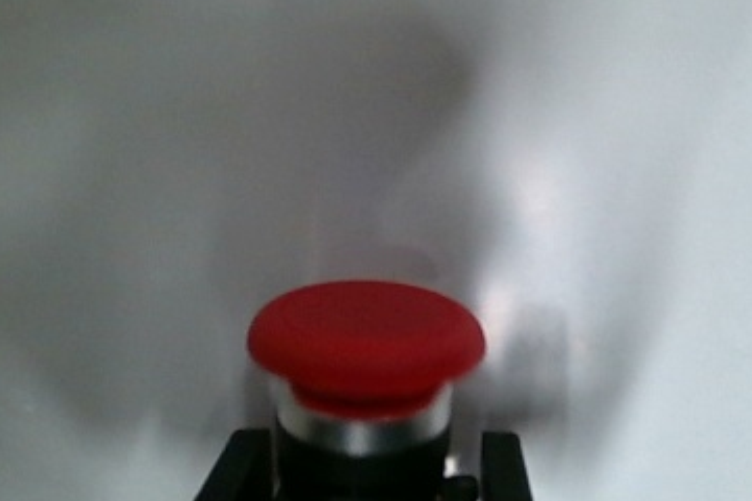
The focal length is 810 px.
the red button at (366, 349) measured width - 1.5 inches
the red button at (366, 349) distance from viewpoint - 5.0 inches
